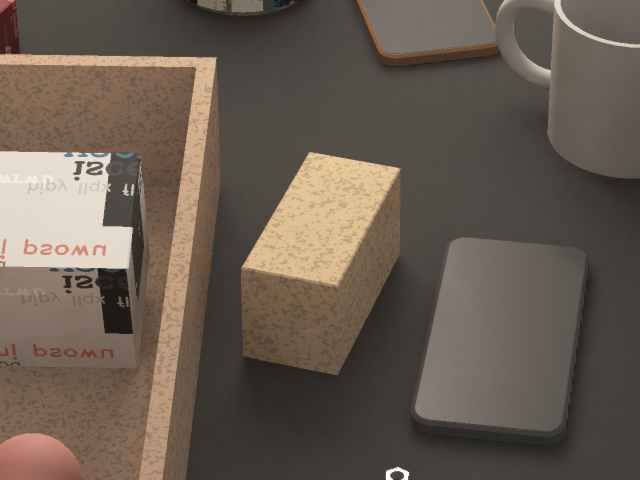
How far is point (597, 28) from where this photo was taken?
1.414m

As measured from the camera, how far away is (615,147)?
4.486 ft

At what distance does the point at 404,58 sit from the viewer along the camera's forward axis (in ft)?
4.790

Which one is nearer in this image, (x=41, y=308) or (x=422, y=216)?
(x=41, y=308)

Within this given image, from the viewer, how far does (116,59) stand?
1.331 metres

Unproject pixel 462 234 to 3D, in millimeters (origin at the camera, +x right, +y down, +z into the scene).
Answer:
(71, -3, 1338)

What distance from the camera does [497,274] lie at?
1297mm

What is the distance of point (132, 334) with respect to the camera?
123.0 centimetres

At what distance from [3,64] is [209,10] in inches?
8.24

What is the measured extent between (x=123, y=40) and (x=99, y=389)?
0.309 metres

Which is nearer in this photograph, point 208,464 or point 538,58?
point 208,464

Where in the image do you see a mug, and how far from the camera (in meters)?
(586, 79), 1.353 meters

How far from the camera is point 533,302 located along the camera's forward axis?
1.279 m

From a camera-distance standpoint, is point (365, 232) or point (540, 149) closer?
point (365, 232)

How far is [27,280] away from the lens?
1.205 m

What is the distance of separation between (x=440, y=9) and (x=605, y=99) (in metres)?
0.173

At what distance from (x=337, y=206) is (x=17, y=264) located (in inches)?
6.32

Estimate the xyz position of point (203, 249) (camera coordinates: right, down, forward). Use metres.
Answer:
(-0.055, 0.004, 1.270)
